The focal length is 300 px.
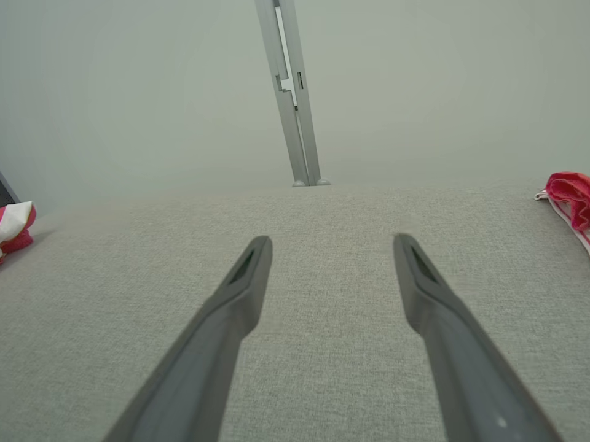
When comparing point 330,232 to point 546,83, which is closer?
point 330,232

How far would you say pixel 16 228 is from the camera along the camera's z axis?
444 millimetres

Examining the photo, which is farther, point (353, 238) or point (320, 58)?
point (320, 58)

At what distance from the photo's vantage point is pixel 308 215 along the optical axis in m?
0.379

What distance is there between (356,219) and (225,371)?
0.969 feet

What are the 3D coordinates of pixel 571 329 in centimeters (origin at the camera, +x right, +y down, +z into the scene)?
(18.7, 7.4, 18.5)

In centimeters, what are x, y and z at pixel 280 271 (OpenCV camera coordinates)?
(-1.3, 4.8, 29.4)

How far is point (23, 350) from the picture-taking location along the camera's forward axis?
11.04 inches

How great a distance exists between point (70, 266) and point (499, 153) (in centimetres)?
82.6

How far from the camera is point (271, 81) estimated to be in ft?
2.316

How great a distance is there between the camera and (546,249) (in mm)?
251

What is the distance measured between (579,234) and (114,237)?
536mm

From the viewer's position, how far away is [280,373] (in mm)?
208

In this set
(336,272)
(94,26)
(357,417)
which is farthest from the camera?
(94,26)

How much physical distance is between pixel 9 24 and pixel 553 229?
1.203 metres

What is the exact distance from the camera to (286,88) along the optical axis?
0.707 metres

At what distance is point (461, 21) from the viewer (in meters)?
0.554

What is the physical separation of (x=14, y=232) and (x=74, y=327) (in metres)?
0.254

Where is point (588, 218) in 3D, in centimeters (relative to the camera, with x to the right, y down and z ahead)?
(26.7, -0.2, 24.8)

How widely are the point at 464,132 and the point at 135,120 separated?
0.835 meters

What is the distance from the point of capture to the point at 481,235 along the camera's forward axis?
0.283 metres

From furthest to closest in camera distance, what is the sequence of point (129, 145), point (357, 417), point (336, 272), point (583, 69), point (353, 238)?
point (129, 145) → point (583, 69) → point (353, 238) → point (336, 272) → point (357, 417)
